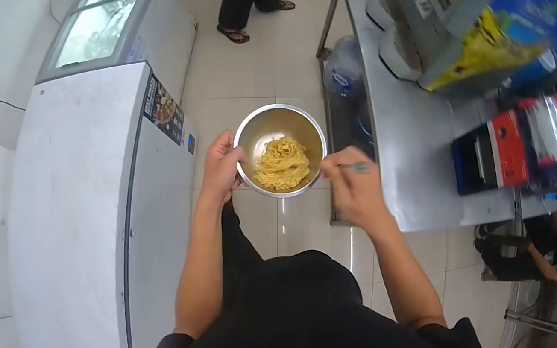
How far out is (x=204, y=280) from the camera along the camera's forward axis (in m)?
0.416

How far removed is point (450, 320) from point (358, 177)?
7.815 feet

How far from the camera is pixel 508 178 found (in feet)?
1.782

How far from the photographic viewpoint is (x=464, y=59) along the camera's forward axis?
590 millimetres

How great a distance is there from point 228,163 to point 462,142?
33.61 inches

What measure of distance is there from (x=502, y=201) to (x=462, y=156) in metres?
0.331

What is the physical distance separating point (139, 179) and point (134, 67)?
1.357 ft

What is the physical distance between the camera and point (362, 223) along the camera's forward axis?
366 millimetres

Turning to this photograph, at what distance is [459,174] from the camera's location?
0.796 metres

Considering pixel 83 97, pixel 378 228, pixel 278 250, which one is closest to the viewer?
pixel 378 228

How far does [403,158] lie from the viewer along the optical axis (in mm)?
802

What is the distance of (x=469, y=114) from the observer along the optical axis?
88.1 cm

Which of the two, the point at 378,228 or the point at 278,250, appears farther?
the point at 278,250

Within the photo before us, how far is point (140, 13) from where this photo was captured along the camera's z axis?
93.9 cm

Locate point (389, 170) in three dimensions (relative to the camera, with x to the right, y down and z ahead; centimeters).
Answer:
(35.9, -1.4, 79.7)

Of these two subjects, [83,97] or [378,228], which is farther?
[83,97]

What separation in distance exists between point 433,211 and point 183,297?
0.805 meters

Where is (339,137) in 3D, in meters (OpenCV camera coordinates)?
(0.367, -0.218, 1.545)

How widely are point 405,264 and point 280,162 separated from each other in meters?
0.309

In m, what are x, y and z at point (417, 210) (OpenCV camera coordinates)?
(0.466, 0.116, 0.784)

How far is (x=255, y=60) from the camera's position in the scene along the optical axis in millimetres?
1838

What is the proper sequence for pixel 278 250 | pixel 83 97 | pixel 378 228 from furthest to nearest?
pixel 278 250 → pixel 83 97 → pixel 378 228
